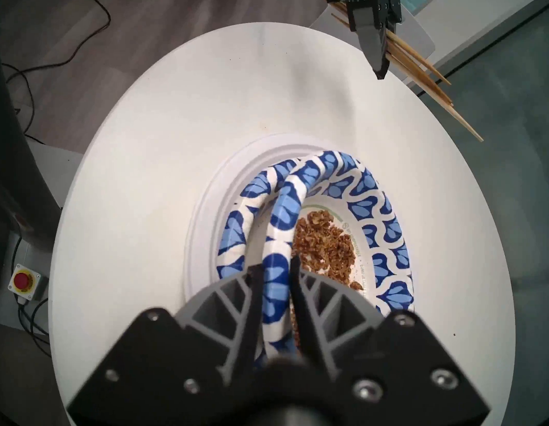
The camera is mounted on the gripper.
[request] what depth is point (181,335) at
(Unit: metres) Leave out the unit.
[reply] 0.070
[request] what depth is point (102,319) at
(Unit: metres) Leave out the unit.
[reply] 0.145
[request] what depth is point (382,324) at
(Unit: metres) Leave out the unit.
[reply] 0.073
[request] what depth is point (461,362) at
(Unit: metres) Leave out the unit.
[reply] 0.330
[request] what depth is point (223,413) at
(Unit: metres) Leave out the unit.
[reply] 0.047
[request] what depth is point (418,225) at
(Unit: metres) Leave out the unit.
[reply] 0.373
